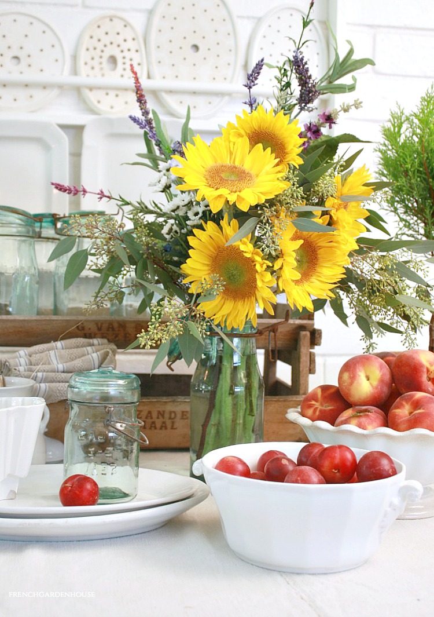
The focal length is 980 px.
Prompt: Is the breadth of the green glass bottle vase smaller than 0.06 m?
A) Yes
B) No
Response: B)

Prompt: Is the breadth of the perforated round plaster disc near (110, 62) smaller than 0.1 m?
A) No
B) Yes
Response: A)

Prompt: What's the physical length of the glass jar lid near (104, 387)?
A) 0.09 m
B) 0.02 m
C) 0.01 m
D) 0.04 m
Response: A)

